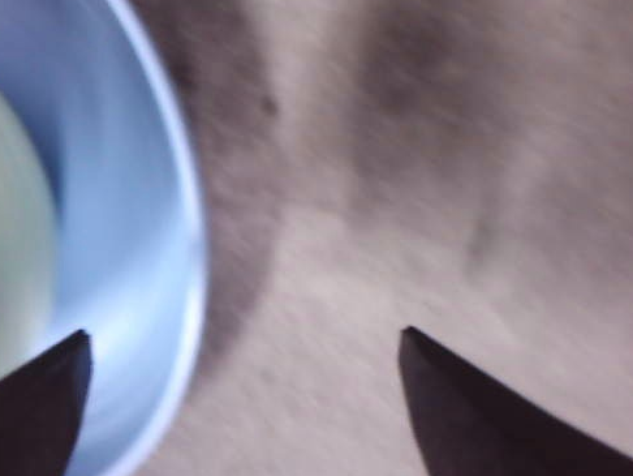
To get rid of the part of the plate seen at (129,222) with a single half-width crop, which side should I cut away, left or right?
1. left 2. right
1
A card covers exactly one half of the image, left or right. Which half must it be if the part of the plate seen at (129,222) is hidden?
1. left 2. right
1
